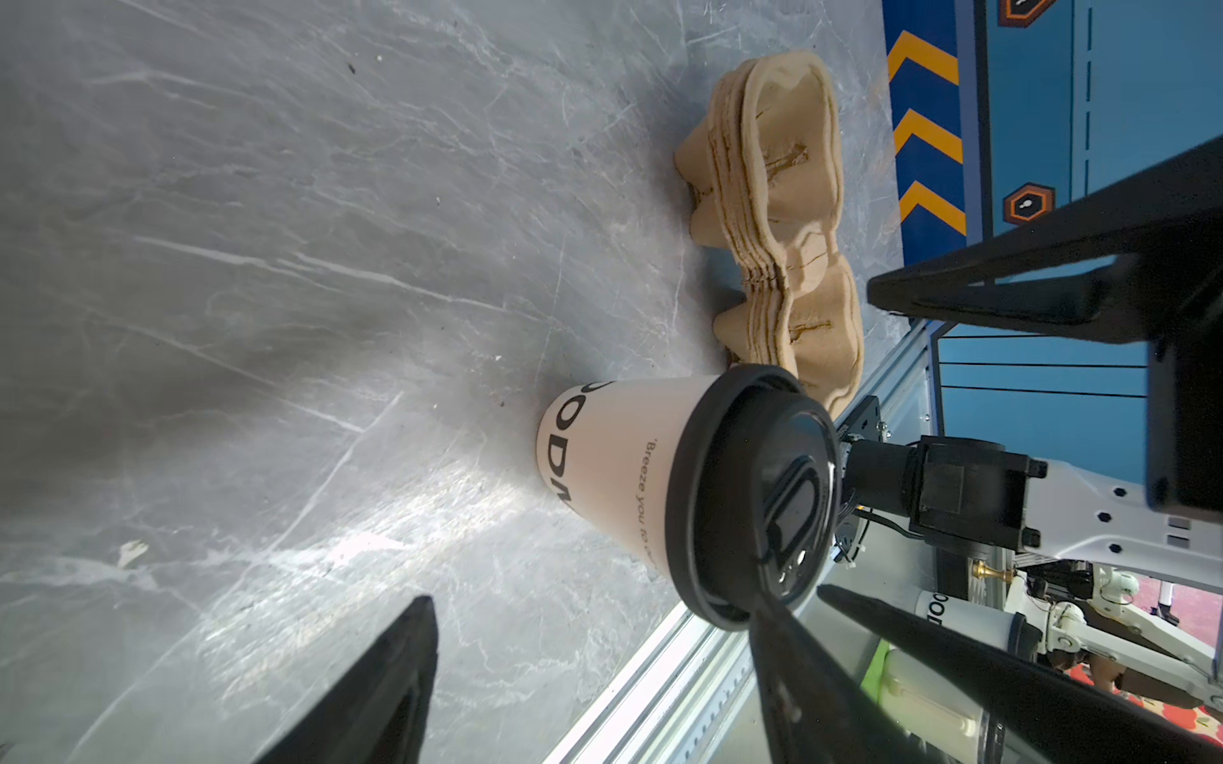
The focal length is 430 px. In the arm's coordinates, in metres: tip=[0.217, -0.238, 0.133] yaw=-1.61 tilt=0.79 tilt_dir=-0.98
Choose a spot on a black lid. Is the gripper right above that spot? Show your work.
Black lid: pixel (753, 470)
Going straight down, the gripper lands at: (427, 490)
Offset right in the picture ≈ 0.058 m
Offset up in the picture ≈ 0.021 m
Picture right, in the arm's axes = (cos(yaw), sin(yaw)) = (cos(-1.61), sin(-1.61)) = (-0.039, -0.999)
Picture up, in the arm's axes = (-sin(yaw), cos(yaw)) = (0.999, -0.039)
Move = offset right × picture right + offset up × picture up = 0.058 × (-0.039, -0.999) + 0.021 × (0.999, -0.039) = (0.019, -0.059) m
Target = tip + move = (0.217, -0.238) + (0.019, -0.059) = (0.236, -0.297) m
Length of the move = √(0.019² + (-0.059)²) = 0.062 m
Lined up (within 0.02 m)? 0.062 ≥ 0.02, so no
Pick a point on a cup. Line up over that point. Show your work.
Cup: pixel (694, 465)
Going straight down, the gripper lands at: (427, 490)
Offset right in the picture ≈ 0.048 m
Offset up in the picture ≈ 0.022 m
Picture right, in the arm's axes = (cos(yaw), sin(yaw)) = (cos(-1.61), sin(-1.61)) = (-0.039, -0.999)
Picture up, in the arm's axes = (-sin(yaw), cos(yaw)) = (0.999, -0.039)
Move = offset right × picture right + offset up × picture up = 0.048 × (-0.039, -0.999) + 0.022 × (0.999, -0.039) = (0.020, -0.049) m
Target = tip + move = (0.217, -0.238) + (0.020, -0.049) = (0.237, -0.287) m
Length of the move = √(0.020² + (-0.049)²) = 0.053 m
Lined up before the move (within 0.02 m)? 0.053 ≥ 0.02, so no
